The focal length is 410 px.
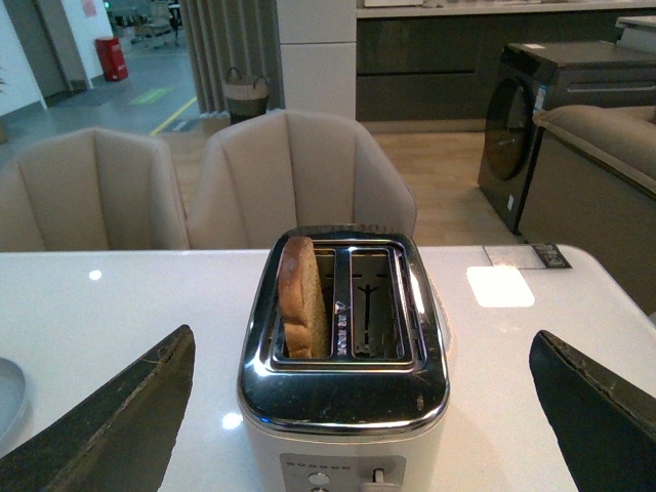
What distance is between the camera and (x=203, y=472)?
0.421 meters

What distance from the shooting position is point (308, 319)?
0.317 metres

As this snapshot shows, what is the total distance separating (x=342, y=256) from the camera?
1.338ft

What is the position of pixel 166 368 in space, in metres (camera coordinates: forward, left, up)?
(0.083, 0.033, -0.024)

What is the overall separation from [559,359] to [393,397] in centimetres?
19.3

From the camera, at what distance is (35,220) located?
2.886 ft

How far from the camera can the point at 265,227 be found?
928 mm

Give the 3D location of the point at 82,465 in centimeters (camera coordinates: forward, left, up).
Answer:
(6.1, 3.7, -3.3)

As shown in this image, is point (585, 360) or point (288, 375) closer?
point (585, 360)

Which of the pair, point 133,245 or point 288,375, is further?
point 133,245

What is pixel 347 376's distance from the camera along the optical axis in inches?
11.11

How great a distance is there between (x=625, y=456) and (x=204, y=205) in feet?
2.688

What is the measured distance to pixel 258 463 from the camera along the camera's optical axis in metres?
0.296

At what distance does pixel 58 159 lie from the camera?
2.842ft

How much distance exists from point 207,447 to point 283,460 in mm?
212

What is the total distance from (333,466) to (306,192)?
2.385 feet

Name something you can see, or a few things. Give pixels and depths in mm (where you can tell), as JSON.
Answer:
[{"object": "bread", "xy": [302, 297], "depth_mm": 313}, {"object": "small card", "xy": [523, 257], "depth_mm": 718}, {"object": "toaster", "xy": [343, 390], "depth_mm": 273}, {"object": "plate", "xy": [6, 394]}]
